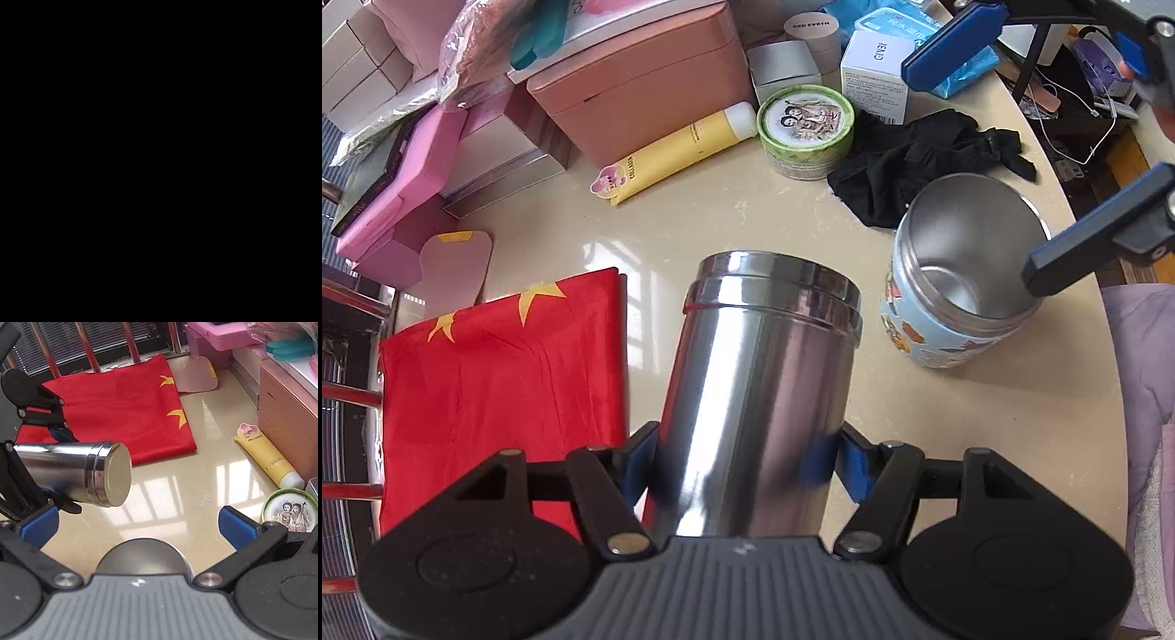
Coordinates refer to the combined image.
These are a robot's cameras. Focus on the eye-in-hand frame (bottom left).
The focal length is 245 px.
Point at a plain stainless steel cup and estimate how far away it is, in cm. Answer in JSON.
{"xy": [86, 472], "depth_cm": 20.5}
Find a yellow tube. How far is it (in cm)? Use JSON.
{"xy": [270, 459], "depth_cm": 32.2}
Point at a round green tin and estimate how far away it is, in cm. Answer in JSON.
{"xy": [292, 510], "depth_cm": 24.2}
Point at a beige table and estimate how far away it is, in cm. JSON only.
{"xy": [172, 492], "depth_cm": 35.8}
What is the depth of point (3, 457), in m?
0.17
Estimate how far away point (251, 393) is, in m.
0.45
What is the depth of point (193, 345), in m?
0.60
